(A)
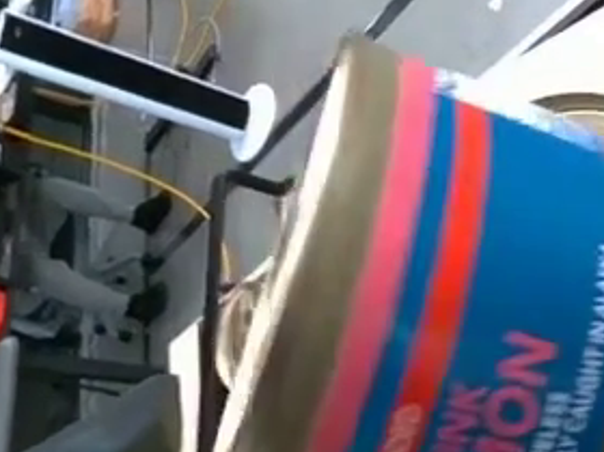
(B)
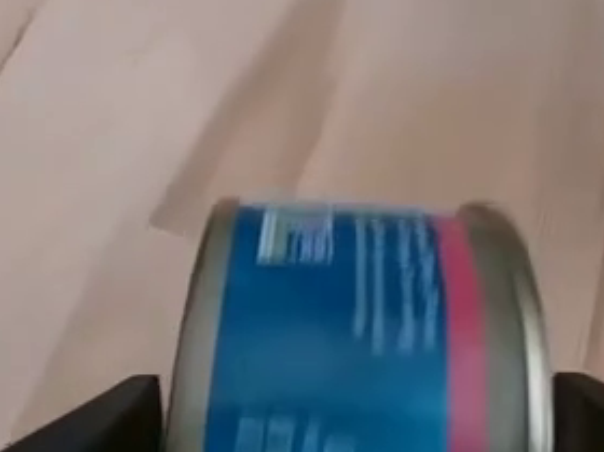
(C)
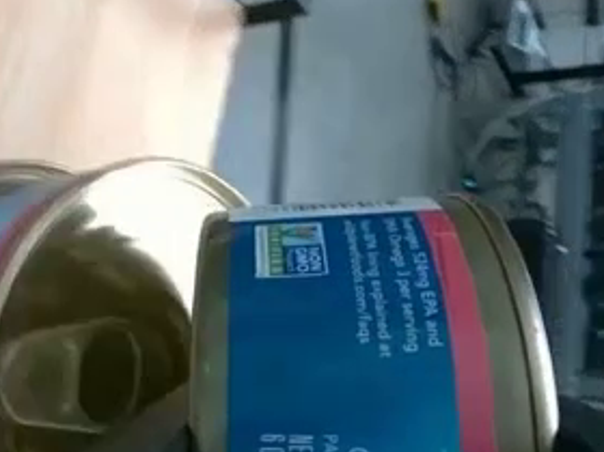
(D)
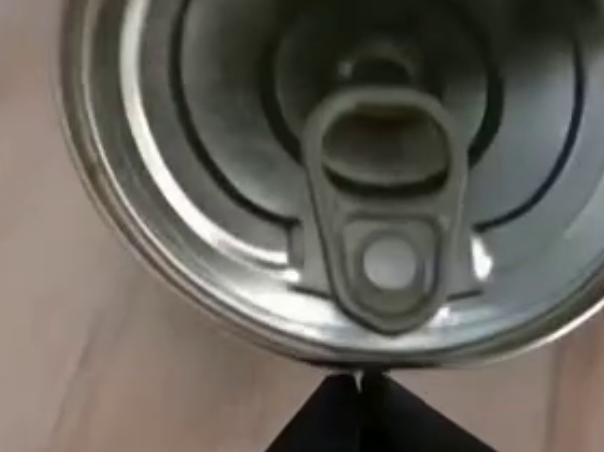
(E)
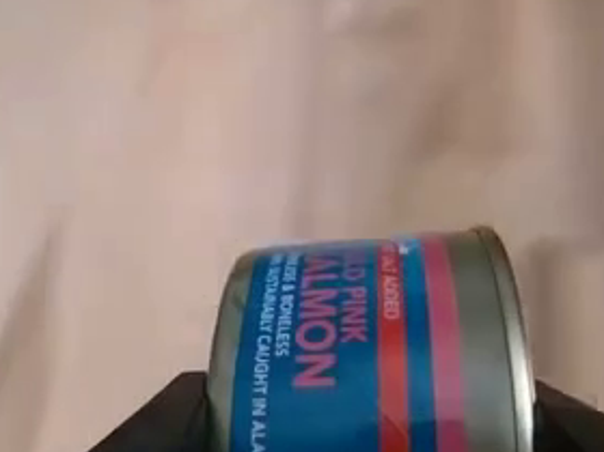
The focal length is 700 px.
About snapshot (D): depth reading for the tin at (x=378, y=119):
0.10 m
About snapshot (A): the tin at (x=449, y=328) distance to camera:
0.07 m
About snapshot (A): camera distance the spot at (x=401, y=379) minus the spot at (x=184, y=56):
-3.39 m
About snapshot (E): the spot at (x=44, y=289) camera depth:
0.27 m
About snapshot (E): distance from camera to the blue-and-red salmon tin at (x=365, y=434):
0.09 m
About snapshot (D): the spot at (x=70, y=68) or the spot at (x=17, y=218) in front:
the spot at (x=70, y=68)
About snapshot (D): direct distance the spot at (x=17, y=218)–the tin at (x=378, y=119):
0.07 m
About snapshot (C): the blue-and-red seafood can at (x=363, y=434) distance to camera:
0.08 m
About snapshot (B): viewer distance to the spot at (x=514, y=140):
0.20 m
